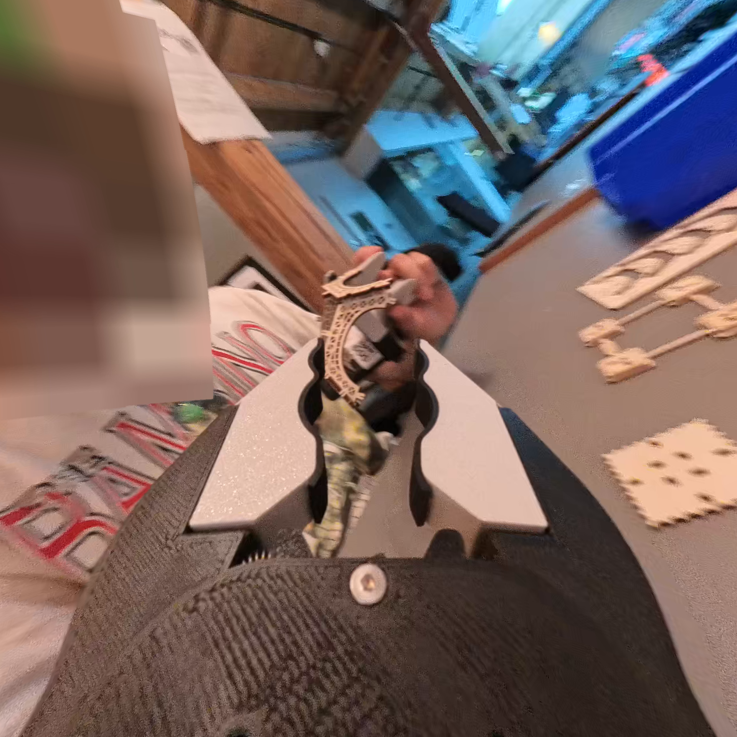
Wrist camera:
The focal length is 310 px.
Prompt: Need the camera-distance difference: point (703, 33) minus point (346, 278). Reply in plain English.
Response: 312.5 centimetres, approximately.

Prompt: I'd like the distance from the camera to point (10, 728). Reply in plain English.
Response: Close to 17.0 centimetres.

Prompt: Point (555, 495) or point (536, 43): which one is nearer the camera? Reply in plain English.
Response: Point (555, 495) is closer.

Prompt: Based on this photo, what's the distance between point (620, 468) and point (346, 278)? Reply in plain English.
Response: About 20.5 centimetres, straight-line.

